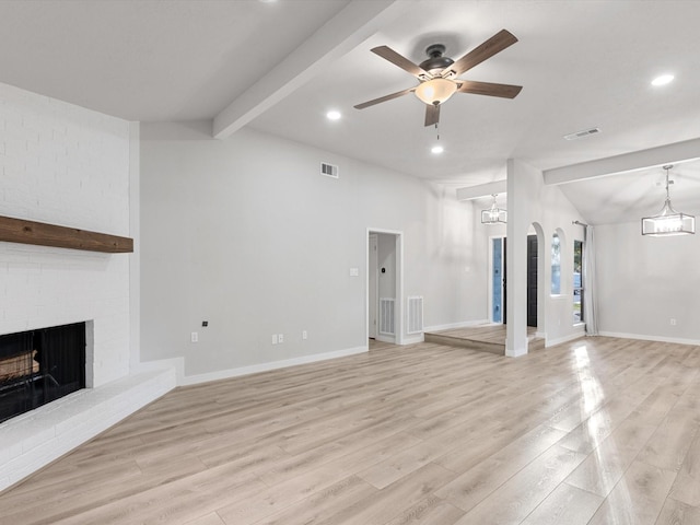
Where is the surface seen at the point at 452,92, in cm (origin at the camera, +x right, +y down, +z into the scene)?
(83, -138, 299)

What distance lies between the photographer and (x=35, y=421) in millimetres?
2654

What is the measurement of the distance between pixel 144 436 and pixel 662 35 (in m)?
5.12

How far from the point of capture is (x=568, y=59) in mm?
3146

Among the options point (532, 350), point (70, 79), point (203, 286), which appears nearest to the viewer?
point (70, 79)

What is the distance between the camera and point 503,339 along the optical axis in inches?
264

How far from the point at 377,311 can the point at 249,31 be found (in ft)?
18.2

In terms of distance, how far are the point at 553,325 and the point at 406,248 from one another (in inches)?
129

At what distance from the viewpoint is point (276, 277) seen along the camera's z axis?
507cm

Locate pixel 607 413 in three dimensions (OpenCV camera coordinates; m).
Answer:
(2.46, 1.44, 3.52)

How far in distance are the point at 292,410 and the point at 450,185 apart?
5.91 metres

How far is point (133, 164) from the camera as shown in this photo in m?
3.97

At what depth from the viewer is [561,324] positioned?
295 inches

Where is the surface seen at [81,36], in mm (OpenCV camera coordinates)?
(-1829, -1538, 2516)

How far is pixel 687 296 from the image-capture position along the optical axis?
7.34 metres

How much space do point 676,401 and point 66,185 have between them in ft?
20.9

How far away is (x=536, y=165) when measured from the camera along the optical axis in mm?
6438

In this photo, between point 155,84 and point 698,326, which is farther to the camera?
point 698,326

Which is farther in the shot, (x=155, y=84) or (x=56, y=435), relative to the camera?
(x=155, y=84)

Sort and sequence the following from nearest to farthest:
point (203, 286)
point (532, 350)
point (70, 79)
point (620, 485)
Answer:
1. point (620, 485)
2. point (70, 79)
3. point (203, 286)
4. point (532, 350)

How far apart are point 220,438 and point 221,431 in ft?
0.42

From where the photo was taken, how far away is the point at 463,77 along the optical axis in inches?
141
